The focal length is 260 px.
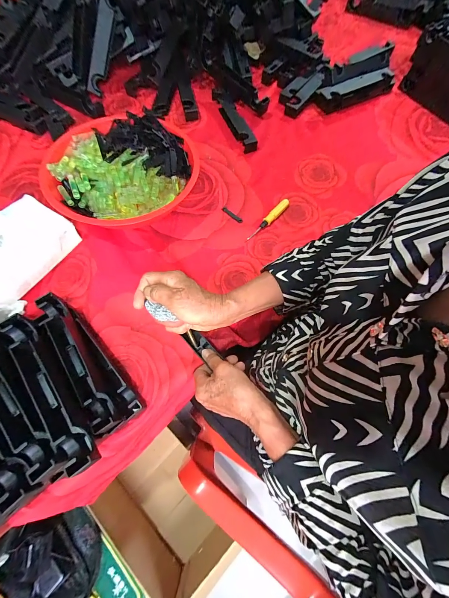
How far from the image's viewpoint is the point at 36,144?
1.793ft

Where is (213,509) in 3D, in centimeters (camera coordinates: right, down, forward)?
(-1.4, 27.1, 33.2)

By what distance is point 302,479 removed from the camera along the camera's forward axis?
0.26 meters

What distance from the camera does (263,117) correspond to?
60.4 centimetres

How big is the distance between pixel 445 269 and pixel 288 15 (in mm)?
798

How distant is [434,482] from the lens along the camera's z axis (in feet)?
0.46

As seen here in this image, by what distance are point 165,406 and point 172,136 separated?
45.9cm

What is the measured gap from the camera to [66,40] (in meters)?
0.60

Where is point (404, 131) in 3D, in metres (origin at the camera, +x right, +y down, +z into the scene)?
(0.418, -0.388, 0.597)

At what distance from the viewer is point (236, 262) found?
44.9 centimetres

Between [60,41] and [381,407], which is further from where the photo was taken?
[60,41]

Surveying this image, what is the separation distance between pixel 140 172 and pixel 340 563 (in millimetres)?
565

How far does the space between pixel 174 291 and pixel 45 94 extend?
63.5 centimetres

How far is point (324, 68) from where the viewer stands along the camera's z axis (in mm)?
634

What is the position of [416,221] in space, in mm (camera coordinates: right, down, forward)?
(165, -67, 222)

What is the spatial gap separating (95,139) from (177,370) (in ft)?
1.38

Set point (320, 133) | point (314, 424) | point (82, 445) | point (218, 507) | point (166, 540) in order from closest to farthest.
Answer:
point (314, 424) → point (82, 445) → point (218, 507) → point (320, 133) → point (166, 540)

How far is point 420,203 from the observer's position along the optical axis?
224mm

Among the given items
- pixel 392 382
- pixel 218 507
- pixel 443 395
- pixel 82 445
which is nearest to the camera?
pixel 443 395

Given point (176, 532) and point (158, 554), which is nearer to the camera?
point (158, 554)

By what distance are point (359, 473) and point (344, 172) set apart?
0.56 m

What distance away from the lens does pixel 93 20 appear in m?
0.54

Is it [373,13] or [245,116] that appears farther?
[373,13]
